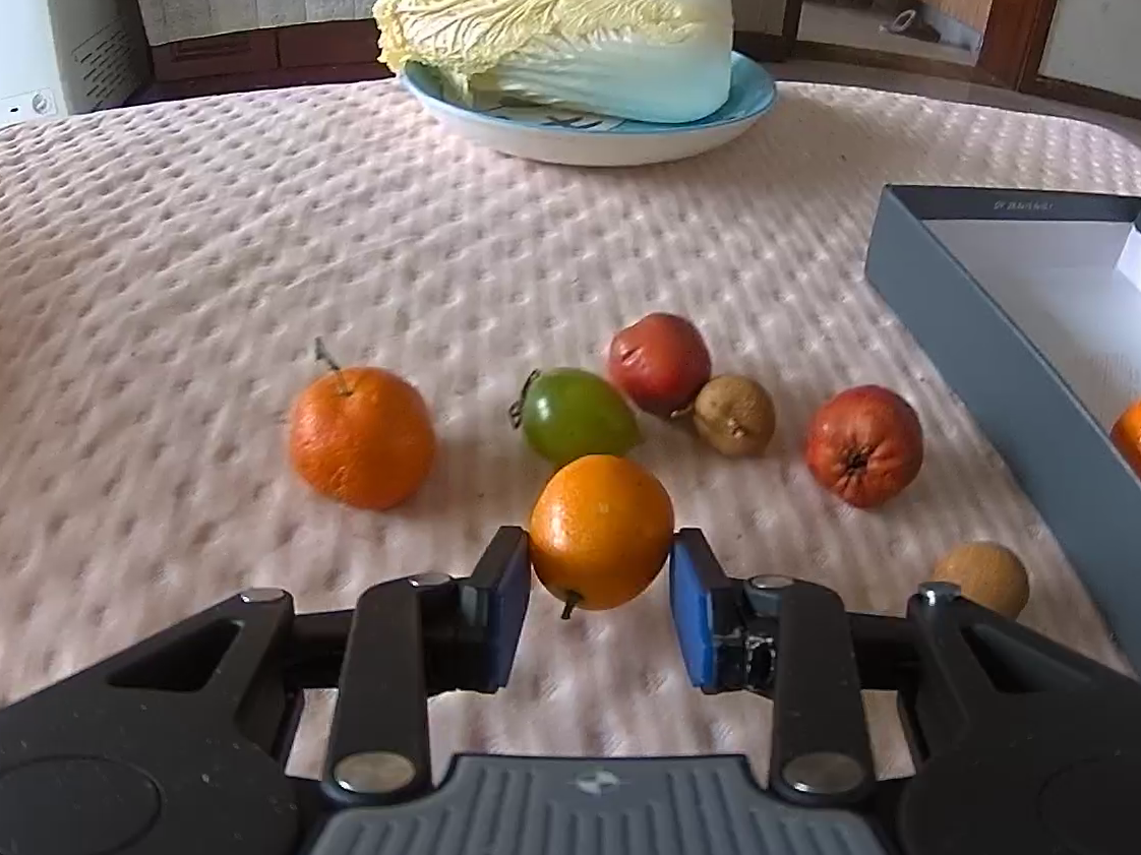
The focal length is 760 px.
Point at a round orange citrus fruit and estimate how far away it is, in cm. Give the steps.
Location: (600, 531)
Edges: (556, 472), (644, 591)
Size in pixels = √((644 − 556)² + (591 − 472)²) = 148 px
True size ≈ 2.9 cm
Distance from the camera = focal length × true size ÷ size in pixels = 760 × 2.9 ÷ 148 = 14.9 cm
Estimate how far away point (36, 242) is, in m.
0.282
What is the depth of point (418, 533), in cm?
19.1
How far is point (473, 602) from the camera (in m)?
0.107
